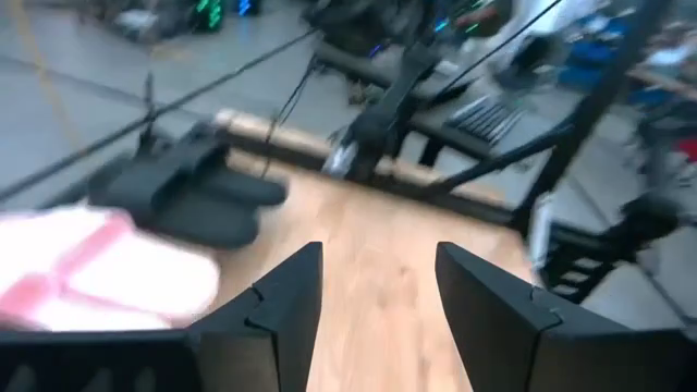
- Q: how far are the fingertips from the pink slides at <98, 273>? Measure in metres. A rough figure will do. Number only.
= 0.39
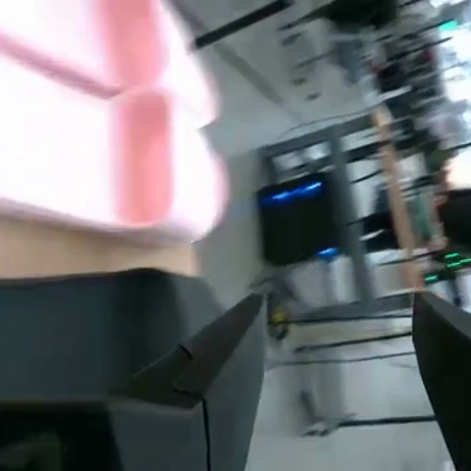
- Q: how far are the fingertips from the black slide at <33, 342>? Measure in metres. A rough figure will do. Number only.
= 0.17
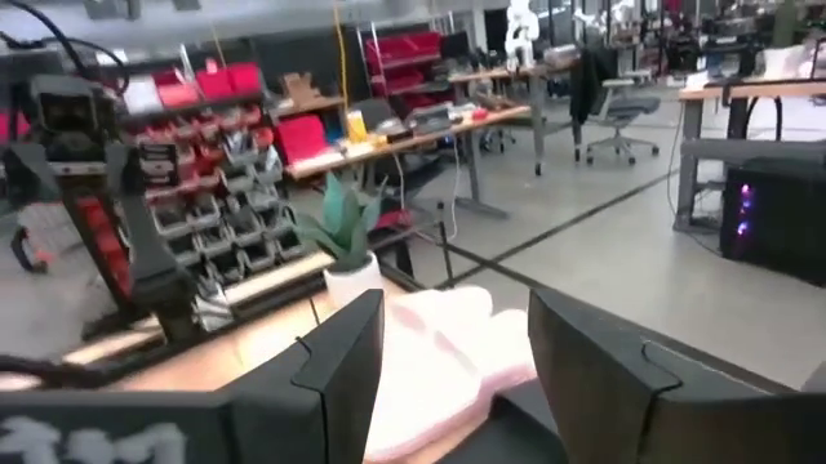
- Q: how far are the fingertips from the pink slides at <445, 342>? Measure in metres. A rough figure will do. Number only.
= 0.36
